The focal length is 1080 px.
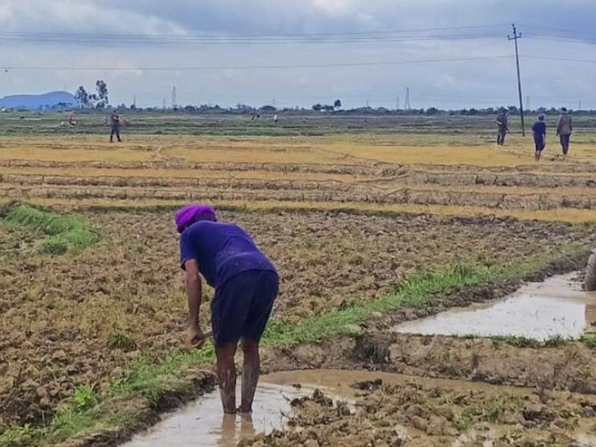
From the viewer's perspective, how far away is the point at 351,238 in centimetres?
1778

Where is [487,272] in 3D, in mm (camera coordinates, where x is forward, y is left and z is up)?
(13460, -2366, -609)

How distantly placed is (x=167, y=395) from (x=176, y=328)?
2841 millimetres

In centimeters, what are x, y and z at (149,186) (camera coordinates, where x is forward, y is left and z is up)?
(2712, 373, 94)

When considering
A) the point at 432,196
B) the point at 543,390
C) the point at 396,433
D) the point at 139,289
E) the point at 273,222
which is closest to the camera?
the point at 396,433

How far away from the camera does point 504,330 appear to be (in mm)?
10084

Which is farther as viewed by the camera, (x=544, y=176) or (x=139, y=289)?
(x=544, y=176)

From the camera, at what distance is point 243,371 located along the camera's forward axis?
292 inches

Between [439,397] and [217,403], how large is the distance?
1614 millimetres

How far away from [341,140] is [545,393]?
4222 cm

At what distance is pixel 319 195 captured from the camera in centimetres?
2476

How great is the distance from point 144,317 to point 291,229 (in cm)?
843

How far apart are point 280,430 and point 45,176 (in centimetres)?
2345

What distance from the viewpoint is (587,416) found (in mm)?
7412

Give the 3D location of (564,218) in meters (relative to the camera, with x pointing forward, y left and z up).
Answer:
(20.78, -5.13, 0.09)

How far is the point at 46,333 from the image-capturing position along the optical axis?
33.6 ft

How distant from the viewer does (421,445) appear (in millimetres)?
6476

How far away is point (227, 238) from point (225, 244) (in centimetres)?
6

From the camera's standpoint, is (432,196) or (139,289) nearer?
(139,289)

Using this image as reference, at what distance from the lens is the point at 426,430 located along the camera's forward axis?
694 centimetres

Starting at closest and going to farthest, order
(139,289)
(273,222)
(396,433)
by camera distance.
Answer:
(396,433), (139,289), (273,222)

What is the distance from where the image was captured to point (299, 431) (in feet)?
22.6

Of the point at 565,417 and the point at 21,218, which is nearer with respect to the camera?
the point at 565,417
